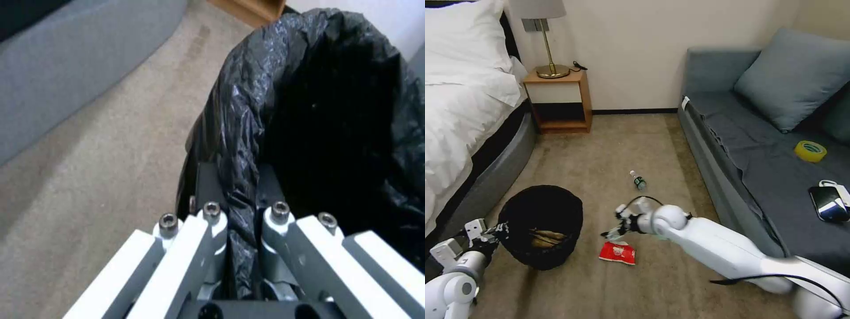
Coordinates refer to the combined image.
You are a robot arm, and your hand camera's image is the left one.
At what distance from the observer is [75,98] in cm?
48.2

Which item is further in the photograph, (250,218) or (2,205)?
(2,205)

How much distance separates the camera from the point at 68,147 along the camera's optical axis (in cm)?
45.9

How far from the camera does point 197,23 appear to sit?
91.6cm

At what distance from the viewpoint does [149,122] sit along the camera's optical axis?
0.568 metres

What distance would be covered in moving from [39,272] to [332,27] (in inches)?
17.99

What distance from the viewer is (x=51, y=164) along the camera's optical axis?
430 millimetres

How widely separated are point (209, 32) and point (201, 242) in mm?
937

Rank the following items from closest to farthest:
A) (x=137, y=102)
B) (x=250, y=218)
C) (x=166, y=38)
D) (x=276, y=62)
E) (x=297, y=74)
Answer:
(x=250, y=218)
(x=276, y=62)
(x=297, y=74)
(x=137, y=102)
(x=166, y=38)

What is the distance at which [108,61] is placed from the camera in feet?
1.733

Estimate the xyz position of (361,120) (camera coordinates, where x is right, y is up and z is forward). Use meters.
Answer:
(0.133, 0.026, 0.194)

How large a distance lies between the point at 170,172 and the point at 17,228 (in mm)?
282

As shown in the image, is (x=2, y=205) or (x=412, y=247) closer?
(x=412, y=247)

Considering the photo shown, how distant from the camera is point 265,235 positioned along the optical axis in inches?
3.65

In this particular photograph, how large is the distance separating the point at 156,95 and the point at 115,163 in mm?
215

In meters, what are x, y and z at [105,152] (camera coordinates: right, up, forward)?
(-0.240, 0.010, 0.482)

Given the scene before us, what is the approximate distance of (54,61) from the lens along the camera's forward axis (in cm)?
39.9
